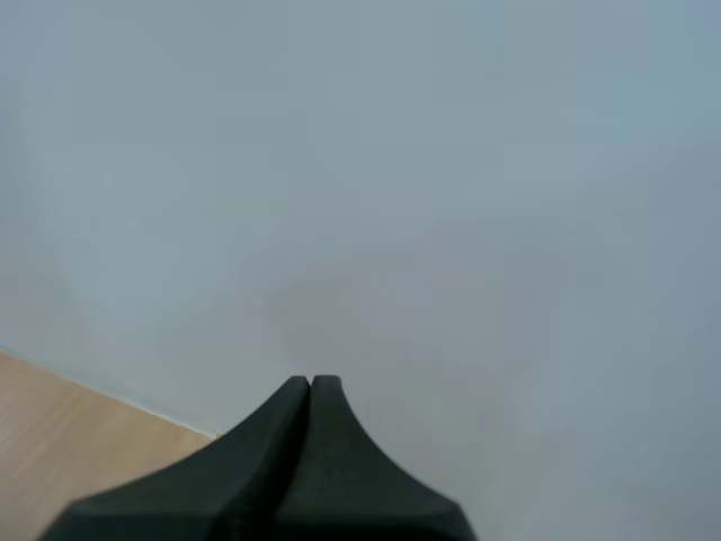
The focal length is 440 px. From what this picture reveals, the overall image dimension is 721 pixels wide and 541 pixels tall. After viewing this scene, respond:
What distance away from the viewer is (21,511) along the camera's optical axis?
1.021ft

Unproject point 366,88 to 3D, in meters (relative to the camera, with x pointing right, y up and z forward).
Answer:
(0.001, 0.059, 0.139)

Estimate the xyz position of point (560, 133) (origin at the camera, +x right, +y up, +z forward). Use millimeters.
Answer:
(57, 41, 125)

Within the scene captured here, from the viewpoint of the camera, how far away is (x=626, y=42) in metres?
0.106

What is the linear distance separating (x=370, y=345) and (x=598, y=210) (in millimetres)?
126

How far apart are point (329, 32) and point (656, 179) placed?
105 millimetres

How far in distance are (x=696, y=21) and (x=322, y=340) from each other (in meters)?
0.193

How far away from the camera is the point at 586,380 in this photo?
180 millimetres

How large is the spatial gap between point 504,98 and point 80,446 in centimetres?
39.7

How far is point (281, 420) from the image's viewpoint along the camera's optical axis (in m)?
0.085

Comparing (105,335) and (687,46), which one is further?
(105,335)

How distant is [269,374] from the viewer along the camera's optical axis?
0.935 feet

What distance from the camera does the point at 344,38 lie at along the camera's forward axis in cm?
13.2

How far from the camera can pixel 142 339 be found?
1.083 feet

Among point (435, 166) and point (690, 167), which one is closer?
point (690, 167)

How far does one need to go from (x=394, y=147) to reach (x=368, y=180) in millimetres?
18

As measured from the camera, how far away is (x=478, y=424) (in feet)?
0.751

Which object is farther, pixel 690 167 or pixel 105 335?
pixel 105 335

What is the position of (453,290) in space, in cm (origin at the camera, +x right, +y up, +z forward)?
(3.7, -0.6, 17.8)

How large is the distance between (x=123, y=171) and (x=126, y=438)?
247 mm

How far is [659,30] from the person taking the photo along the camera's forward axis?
0.102 m

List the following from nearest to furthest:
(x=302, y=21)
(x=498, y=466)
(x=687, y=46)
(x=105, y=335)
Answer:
(x=687, y=46) < (x=302, y=21) < (x=498, y=466) < (x=105, y=335)

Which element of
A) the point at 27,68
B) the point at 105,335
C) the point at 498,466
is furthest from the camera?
the point at 105,335
